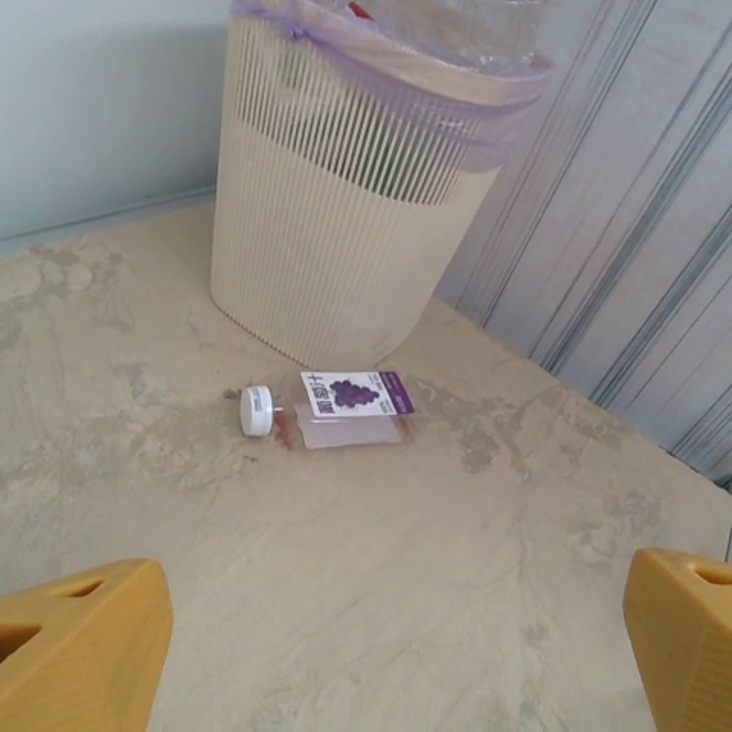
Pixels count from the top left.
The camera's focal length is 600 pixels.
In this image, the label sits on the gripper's left.
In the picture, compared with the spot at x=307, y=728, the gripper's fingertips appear higher.
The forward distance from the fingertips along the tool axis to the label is 38.4 centimeters.
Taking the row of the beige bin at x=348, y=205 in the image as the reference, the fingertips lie below it.
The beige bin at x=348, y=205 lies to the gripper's left.
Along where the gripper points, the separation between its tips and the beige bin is 38.5 centimeters.
